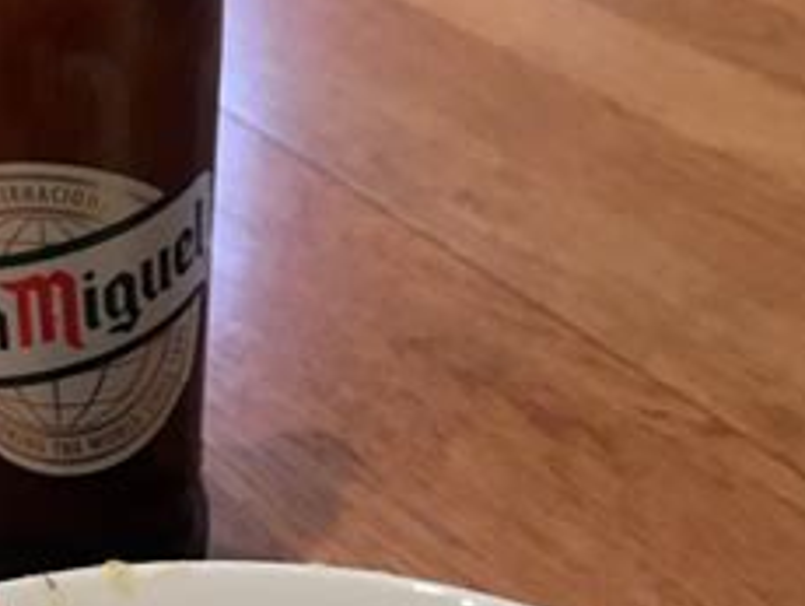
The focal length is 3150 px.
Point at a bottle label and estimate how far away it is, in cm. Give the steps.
Location: (71, 310)
Edge pixels: (71, 166), (71, 474)
Span in the image = 474 - 166 = 308 px
True span: about 6.3 cm
Depth = focal length * true span / span in the image = 3150 * 6.3 / 308 = 64.4 cm
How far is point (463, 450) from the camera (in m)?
0.780
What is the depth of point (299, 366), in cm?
82.0
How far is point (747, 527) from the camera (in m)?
0.745
